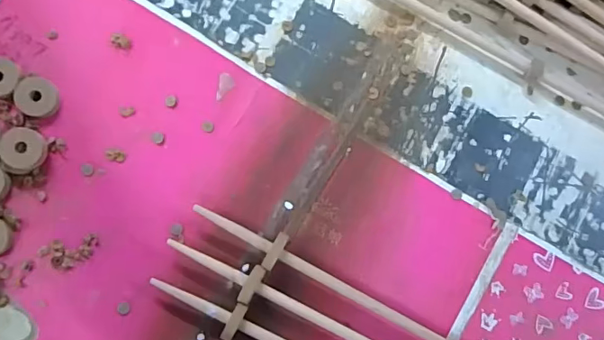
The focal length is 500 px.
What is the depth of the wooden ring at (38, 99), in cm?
44.2
